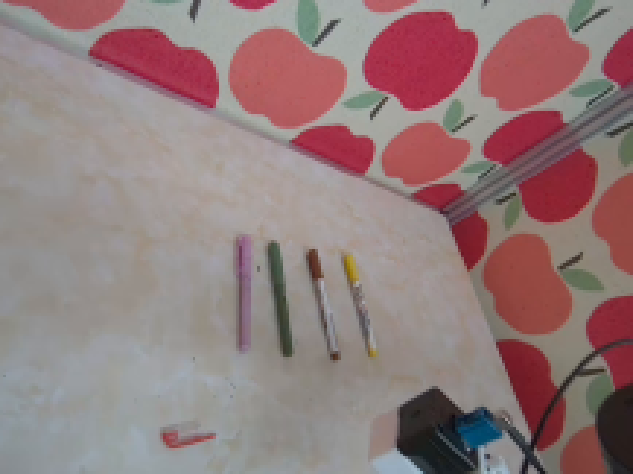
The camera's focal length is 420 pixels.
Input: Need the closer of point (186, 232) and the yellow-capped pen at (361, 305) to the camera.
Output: Going with point (186, 232).
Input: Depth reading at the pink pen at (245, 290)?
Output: The pink pen at (245, 290) sits about 46.5 centimeters away.
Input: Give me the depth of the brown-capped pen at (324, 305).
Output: About 54.5 centimeters from the camera.
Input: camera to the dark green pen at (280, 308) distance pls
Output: Depth: 49.3 centimeters.
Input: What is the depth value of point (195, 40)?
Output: 54.4 centimeters from the camera.
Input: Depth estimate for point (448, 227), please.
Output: That's 95.0 centimeters.
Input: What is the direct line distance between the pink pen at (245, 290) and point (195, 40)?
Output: Around 31.8 centimeters, point to point.
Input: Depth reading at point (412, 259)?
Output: Looks like 78.0 centimeters.
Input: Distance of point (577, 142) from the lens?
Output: The depth is 88.6 centimeters.
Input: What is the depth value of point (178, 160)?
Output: Its depth is about 50.0 centimeters.
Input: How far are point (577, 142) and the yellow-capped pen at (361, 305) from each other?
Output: roughly 55.9 centimeters
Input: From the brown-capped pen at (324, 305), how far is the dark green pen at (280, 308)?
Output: Just about 7.3 centimeters.
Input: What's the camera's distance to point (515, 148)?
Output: About 91.7 centimeters.
